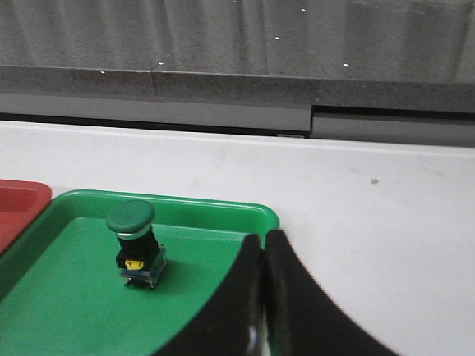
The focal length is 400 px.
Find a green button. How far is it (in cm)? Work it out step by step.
Position in the image: (130, 216)
Edges: (108, 216), (153, 216)
Span in the image = 153 − 108 = 45 px
Real span ≈ 3.6 cm
Depth = focal length × real span / span in the image = 400 × 3.6 / 45 = 32.0 cm
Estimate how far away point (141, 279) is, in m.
0.35
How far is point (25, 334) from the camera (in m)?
0.33
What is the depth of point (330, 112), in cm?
57.4
